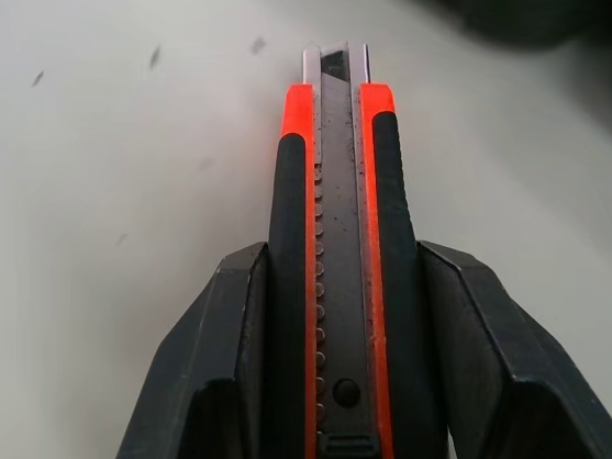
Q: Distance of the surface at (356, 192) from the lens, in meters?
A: I'd estimate 0.100m.
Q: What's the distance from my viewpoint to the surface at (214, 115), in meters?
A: Roughly 0.117m.
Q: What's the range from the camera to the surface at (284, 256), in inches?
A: Depth: 3.5in.
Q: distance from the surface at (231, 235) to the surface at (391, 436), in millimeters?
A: They're about 55mm apart.
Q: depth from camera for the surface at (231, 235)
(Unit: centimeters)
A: The camera is 10.2cm from the surface at (231, 235).
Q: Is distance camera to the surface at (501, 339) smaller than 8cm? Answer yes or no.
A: yes
